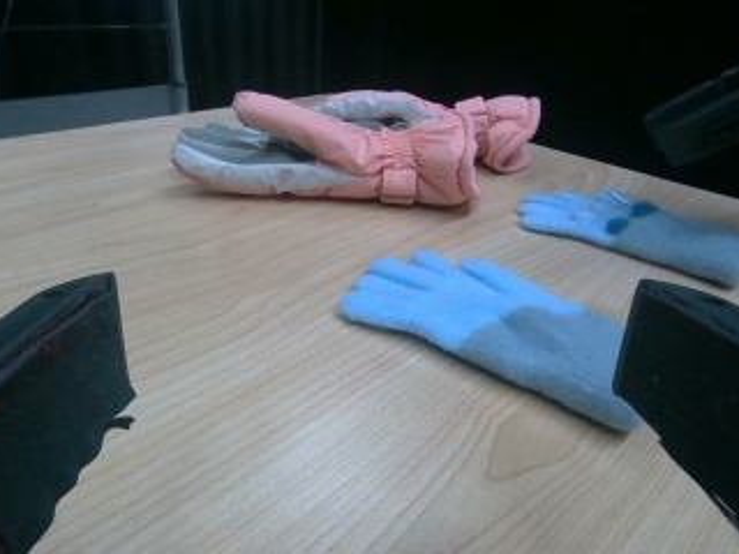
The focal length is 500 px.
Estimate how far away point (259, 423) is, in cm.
17.0
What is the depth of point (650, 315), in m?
0.08
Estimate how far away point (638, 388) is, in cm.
8.5
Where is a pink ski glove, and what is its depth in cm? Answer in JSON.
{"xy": [379, 144], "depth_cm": 32.2}
